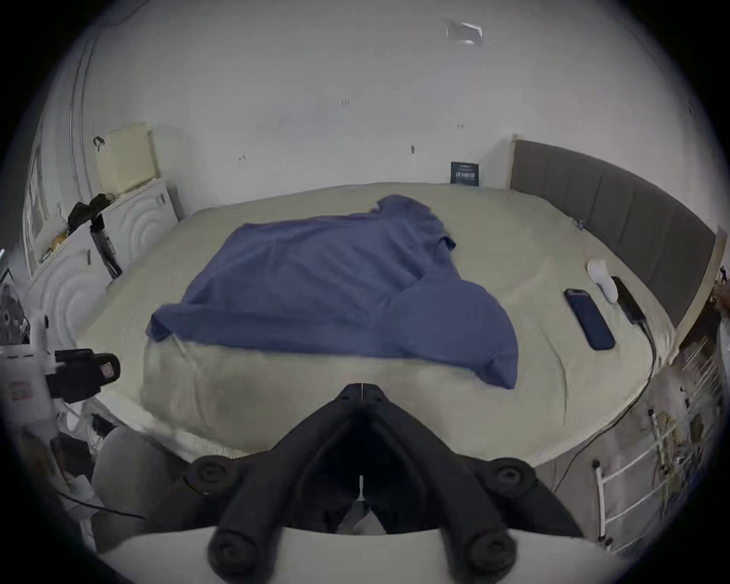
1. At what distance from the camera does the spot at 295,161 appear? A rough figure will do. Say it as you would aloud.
one hundred two centimetres
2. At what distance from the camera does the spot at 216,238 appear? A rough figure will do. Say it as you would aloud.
sixty-two centimetres
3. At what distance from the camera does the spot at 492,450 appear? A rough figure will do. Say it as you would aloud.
sixteen centimetres
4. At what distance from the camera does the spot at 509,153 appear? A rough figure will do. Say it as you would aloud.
ninety-one centimetres
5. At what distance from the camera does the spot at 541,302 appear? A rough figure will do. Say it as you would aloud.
thirty-one centimetres
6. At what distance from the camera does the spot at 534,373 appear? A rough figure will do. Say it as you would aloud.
twenty-two centimetres
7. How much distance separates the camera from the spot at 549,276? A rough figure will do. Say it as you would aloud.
thirty-five centimetres
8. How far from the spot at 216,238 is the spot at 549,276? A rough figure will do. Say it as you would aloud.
ninety-six centimetres
